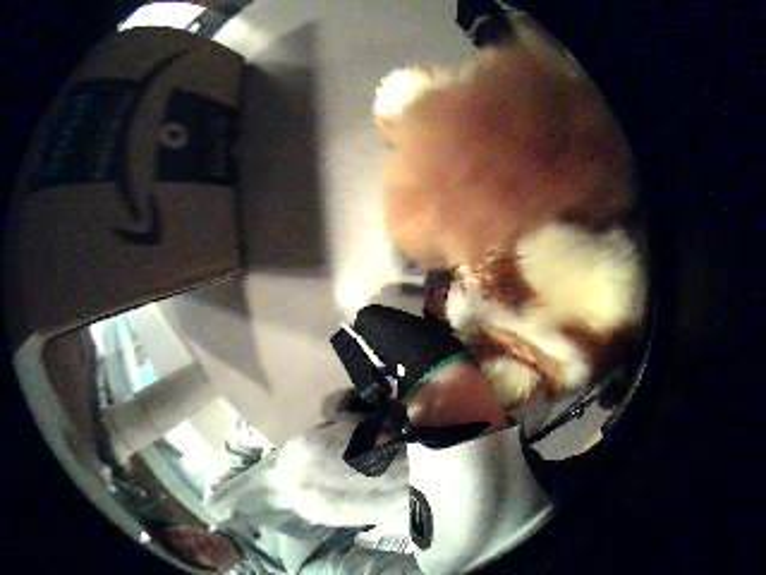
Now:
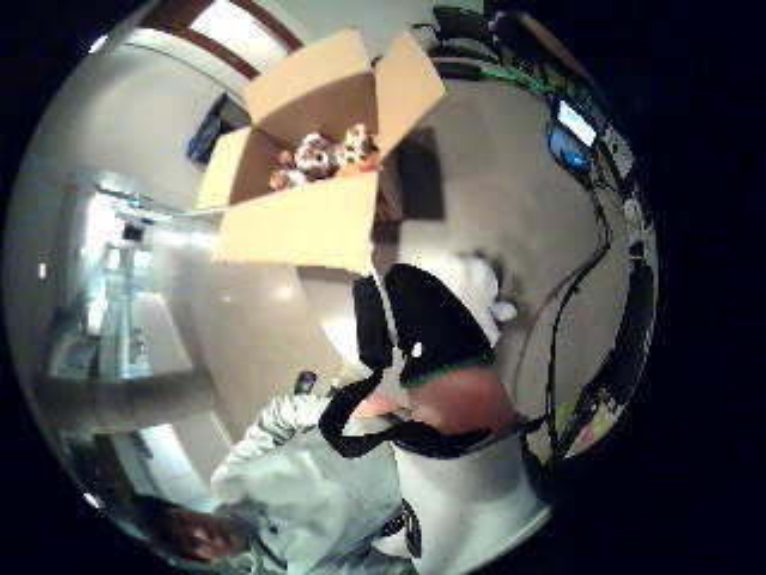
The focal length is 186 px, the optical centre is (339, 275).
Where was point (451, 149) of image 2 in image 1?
[346, 53]
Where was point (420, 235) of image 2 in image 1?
[277, 310]
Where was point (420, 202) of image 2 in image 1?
[266, 224]
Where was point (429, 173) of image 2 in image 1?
[285, 134]
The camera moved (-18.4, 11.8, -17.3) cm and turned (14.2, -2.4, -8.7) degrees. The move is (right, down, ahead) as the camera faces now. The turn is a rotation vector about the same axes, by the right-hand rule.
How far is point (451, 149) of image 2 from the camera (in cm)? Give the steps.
In image 1: (346, 53)
Lens distortion: too large to triangulate
Depth: about 27.7 cm
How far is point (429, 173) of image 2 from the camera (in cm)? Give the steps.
In image 1: (285, 134)
Lens distortion: too large to triangulate
Depth: about 29.4 cm
